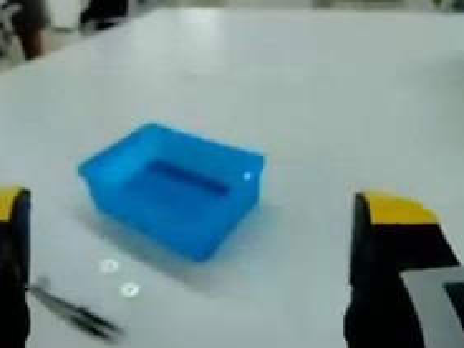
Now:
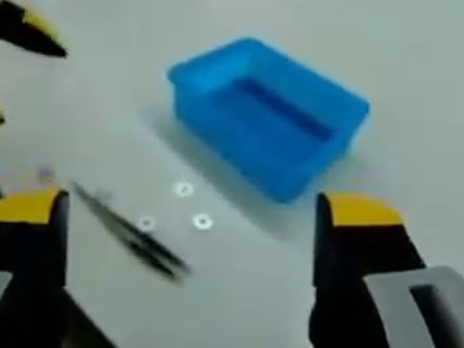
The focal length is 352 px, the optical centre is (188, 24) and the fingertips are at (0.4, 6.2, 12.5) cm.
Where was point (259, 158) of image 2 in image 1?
[173, 227]
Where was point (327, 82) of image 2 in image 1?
[222, 146]
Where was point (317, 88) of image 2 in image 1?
[214, 154]
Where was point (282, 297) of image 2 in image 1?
[216, 341]
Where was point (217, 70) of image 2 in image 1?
[124, 158]
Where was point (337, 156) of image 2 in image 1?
[247, 207]
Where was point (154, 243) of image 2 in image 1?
[90, 315]
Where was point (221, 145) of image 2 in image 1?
[138, 222]
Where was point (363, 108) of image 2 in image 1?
[260, 160]
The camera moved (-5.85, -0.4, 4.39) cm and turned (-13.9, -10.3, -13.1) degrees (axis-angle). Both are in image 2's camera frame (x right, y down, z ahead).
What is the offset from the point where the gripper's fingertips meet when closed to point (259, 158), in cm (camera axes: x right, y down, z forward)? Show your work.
Match in image 1: (173, 227)
Lens distortion: too large to triangulate
Depth by eye ≈ 26.9 cm
Right of the camera ≈ 5.8 cm
Down from the camera ≈ 11.0 cm
Offset = (right, down, depth) - fingertips = (5.8, 11.0, 26.9) - (0.4, 6.2, 12.5) = (5.4, 4.8, 14.4) cm
Between the fingers? no
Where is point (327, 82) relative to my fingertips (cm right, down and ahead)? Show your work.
Match in image 1: (222, 146)
Lens distortion: too large to triangulate
Depth by eye ≈ 33.0 cm
Right of the camera ≈ 13.9 cm
Down from the camera ≈ 5.8 cm
Offset = (right, down, depth) - fingertips = (13.9, 5.8, 33.0) - (0.4, 6.2, 12.5) = (13.5, -0.4, 20.5) cm
Between the fingers? no
